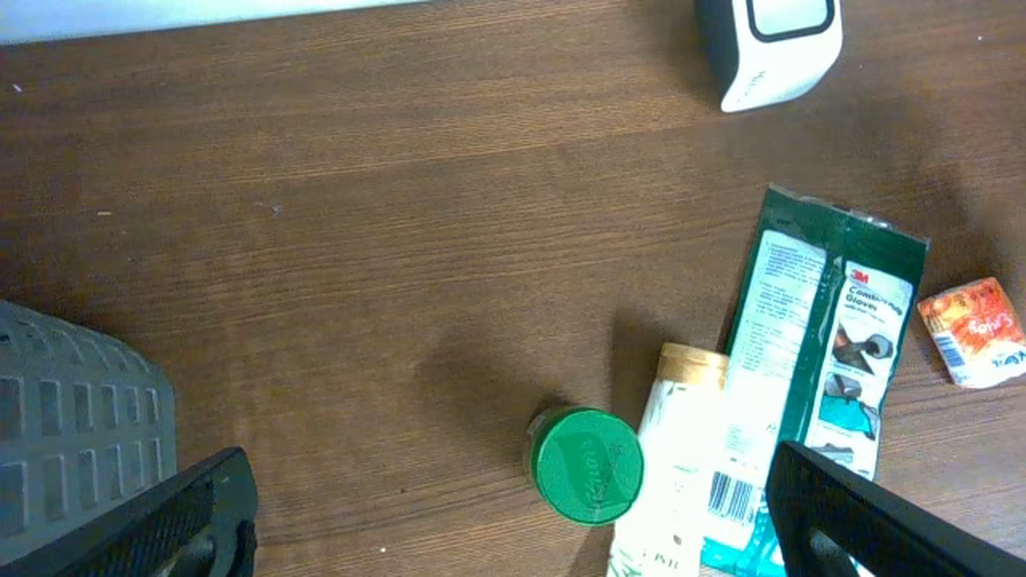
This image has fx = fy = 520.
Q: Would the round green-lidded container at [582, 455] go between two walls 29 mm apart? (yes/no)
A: no
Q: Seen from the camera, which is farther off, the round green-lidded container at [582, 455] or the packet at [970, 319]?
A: the packet
